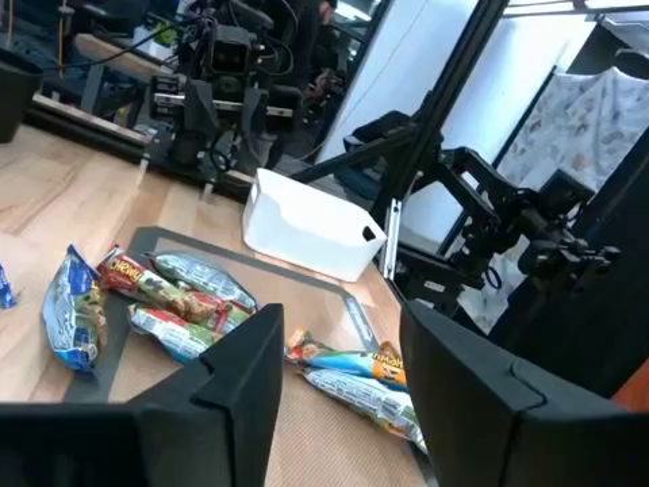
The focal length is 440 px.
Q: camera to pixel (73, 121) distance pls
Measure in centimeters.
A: about 70.3 centimeters
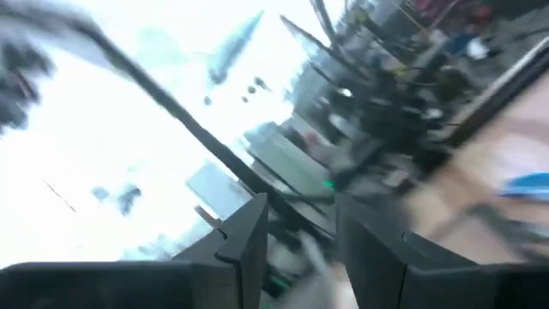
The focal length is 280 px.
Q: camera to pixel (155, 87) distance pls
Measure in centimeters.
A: about 112.2 centimeters
